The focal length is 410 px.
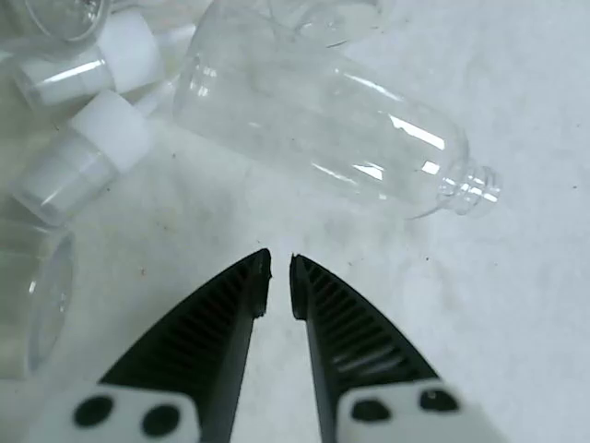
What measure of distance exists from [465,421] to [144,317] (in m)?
0.117

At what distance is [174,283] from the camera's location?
6.11 inches

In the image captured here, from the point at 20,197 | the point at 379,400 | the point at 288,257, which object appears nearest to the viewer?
the point at 379,400

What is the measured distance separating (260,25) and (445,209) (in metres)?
0.113

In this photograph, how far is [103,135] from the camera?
0.127 m

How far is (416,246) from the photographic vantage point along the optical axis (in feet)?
0.596

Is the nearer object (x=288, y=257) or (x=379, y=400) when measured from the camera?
(x=379, y=400)

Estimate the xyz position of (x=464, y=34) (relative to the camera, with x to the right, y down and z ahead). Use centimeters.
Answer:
(7.6, -8.9, 19.8)

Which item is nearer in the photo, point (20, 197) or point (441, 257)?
point (20, 197)

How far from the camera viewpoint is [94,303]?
0.147 m

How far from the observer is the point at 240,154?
0.545 feet

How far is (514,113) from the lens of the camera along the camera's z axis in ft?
0.659

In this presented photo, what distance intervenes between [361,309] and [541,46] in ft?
0.599

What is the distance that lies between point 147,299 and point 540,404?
0.189 metres

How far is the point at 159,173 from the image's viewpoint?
0.515 feet

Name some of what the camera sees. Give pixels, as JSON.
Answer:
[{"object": "clear plastic bottle", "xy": [324, 121]}]

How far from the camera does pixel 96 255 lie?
14.9cm

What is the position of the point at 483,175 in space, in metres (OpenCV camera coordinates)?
(0.083, -0.021, 0.194)
